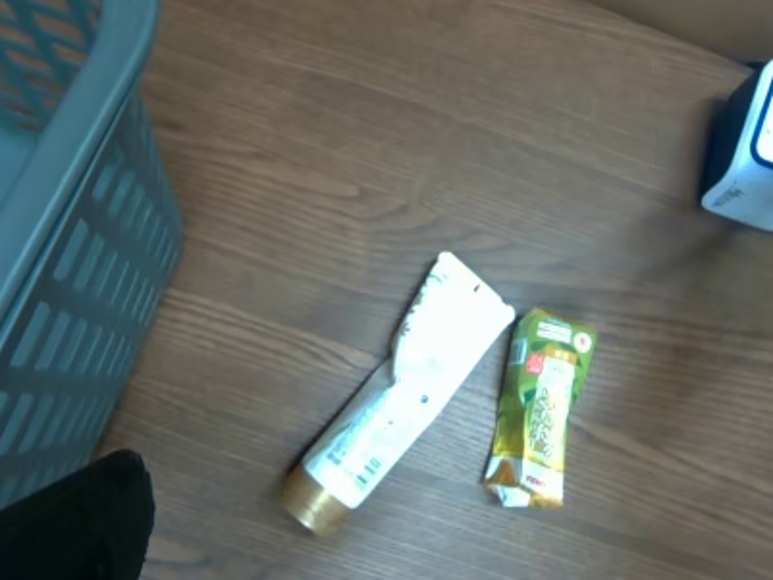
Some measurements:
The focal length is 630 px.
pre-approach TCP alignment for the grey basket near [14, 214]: left by 14.2cm and up by 0.1cm
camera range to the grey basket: 19.5cm
